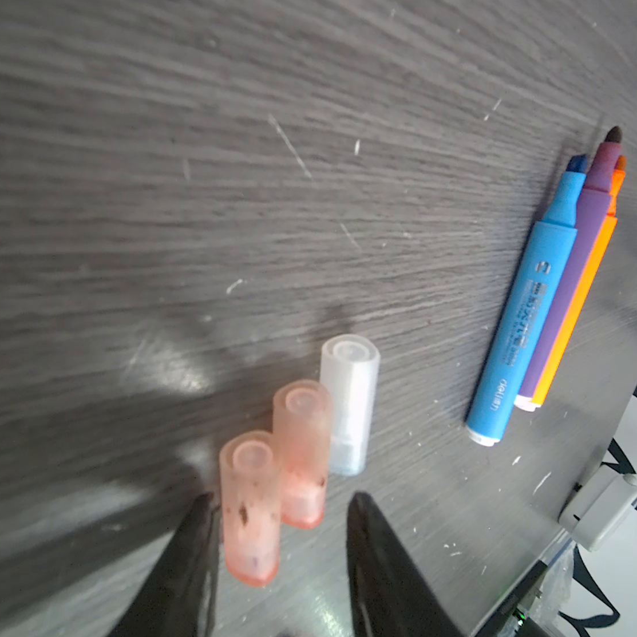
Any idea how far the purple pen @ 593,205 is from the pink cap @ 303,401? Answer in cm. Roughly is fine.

~16 cm

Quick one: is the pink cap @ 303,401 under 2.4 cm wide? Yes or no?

yes

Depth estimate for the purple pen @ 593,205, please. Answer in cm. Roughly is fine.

Around 17 cm.

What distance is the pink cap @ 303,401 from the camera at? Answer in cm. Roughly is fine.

Estimated at 10 cm.

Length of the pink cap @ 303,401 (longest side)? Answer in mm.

Maybe 38 mm.

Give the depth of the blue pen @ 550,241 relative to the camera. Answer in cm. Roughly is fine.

It's roughly 15 cm from the lens.

